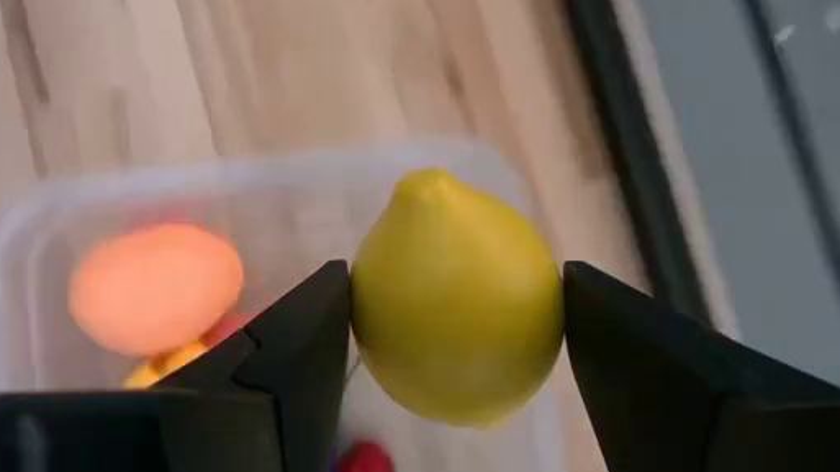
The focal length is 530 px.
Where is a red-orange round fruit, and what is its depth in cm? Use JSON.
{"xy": [156, 287], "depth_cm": 18.4}
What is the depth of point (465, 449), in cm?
24.3
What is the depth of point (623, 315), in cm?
8.2
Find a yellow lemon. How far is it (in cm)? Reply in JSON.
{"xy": [456, 248], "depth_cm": 9.6}
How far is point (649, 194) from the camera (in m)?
0.268
